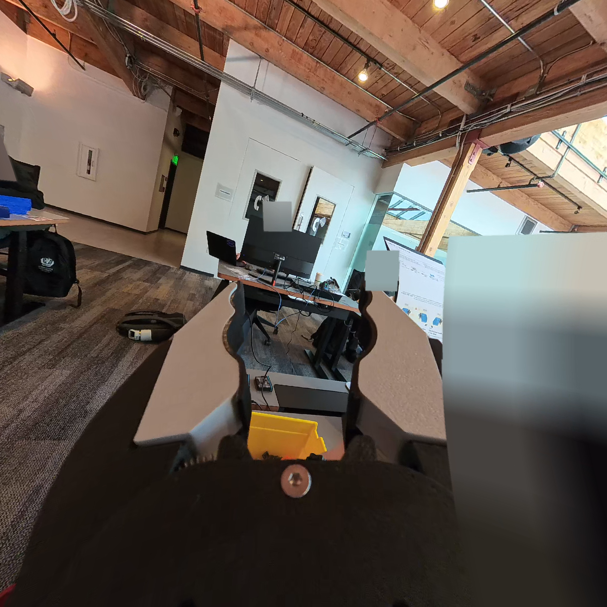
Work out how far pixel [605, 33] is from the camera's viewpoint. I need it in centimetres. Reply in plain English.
The range from the camera to pixel [605, 33] is 182cm.
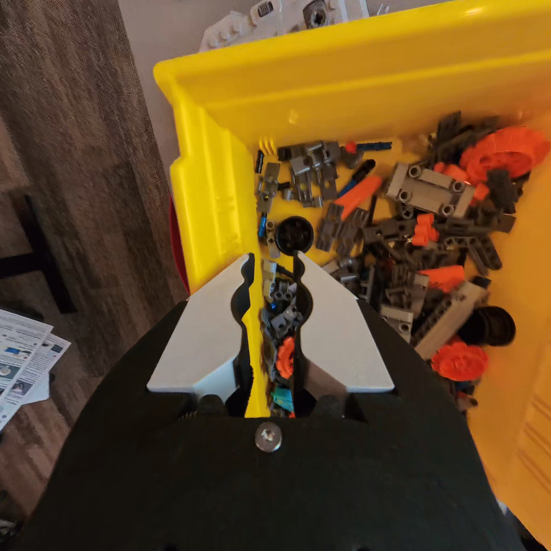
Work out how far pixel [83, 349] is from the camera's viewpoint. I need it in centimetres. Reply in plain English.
The range from the camera to pixel [83, 349] is 124cm.
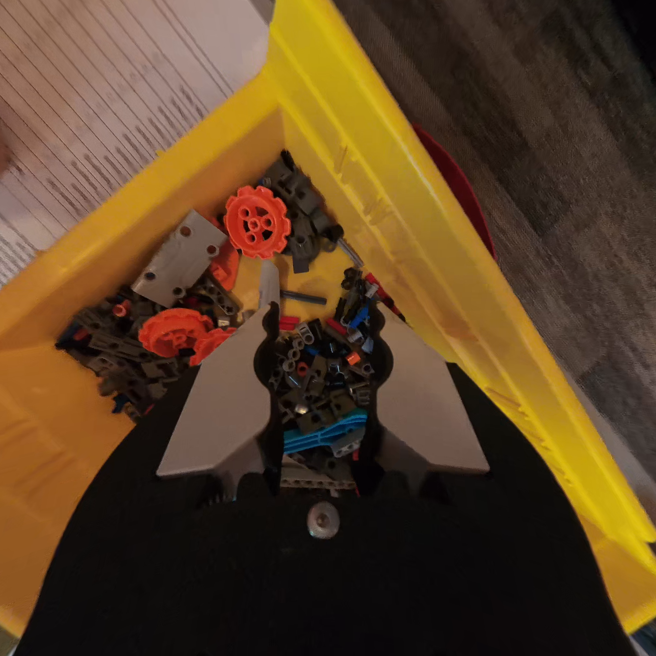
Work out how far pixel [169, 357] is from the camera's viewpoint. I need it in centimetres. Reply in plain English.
The range from the camera to pixel [169, 357] is 17cm.
